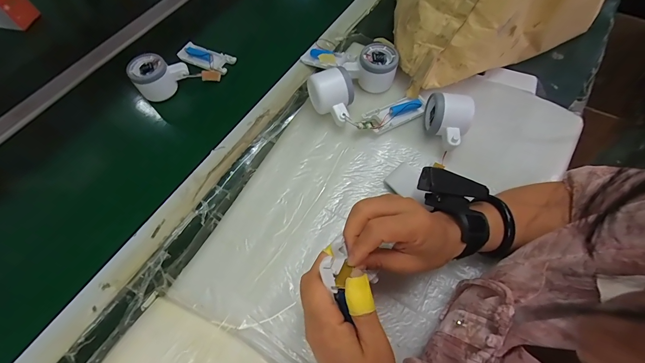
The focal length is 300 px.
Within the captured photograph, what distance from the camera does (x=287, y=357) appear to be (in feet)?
1.05

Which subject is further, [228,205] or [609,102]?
[609,102]

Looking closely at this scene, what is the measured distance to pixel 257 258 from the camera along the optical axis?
1.219 feet

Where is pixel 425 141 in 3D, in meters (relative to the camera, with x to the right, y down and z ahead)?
(0.150, -0.058, 0.434)

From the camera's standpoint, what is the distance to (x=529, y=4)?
1.352 feet

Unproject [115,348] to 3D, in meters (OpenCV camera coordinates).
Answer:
(-0.226, 0.182, 0.323)

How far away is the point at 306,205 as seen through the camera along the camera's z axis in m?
0.40

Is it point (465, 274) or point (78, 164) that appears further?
point (78, 164)

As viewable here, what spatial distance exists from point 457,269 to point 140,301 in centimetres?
38.2

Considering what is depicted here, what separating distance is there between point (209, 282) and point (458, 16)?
0.47 meters

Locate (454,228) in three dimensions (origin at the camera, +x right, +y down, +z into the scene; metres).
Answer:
(0.133, 0.047, 0.298)

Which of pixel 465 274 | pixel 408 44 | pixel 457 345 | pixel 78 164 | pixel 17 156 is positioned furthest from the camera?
pixel 78 164

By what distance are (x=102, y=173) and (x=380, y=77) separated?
91.7 cm

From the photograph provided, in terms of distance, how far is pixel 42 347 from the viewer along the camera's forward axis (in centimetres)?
33.3

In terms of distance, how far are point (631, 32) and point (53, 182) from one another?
1.64m

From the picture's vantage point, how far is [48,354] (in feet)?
1.08

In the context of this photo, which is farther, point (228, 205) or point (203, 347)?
point (228, 205)

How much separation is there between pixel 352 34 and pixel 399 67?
5.42 inches

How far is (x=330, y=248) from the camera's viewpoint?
0.888 ft

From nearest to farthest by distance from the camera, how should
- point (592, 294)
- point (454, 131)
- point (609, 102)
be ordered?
point (592, 294) < point (454, 131) < point (609, 102)

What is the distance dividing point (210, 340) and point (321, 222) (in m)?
0.18

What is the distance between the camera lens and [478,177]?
41.5 cm

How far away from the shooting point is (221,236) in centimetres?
38.3
